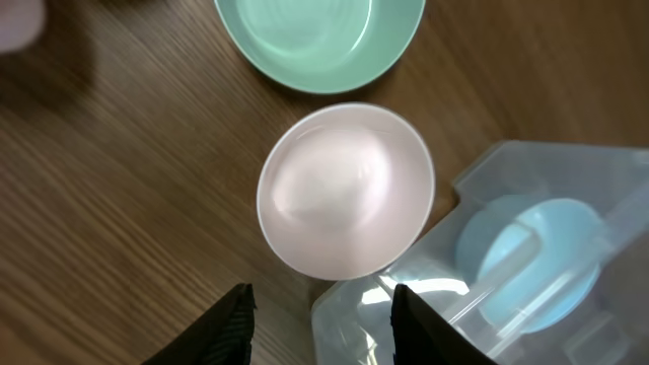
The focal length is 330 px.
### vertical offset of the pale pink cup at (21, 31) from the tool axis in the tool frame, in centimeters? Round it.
7 centimeters up

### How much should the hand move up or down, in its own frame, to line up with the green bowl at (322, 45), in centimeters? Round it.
6 centimeters up

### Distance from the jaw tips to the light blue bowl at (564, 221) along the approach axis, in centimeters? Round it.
13 centimeters

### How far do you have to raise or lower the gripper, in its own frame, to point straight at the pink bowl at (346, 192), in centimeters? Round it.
5 centimeters down

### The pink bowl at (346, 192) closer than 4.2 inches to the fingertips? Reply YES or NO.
NO

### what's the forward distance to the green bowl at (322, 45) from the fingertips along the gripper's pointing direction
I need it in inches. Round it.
7 inches

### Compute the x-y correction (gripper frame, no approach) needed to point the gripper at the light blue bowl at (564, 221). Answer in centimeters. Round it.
17 centimeters right, 6 centimeters down

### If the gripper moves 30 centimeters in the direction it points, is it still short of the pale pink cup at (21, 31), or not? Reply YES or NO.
NO

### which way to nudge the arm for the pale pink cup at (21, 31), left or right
left

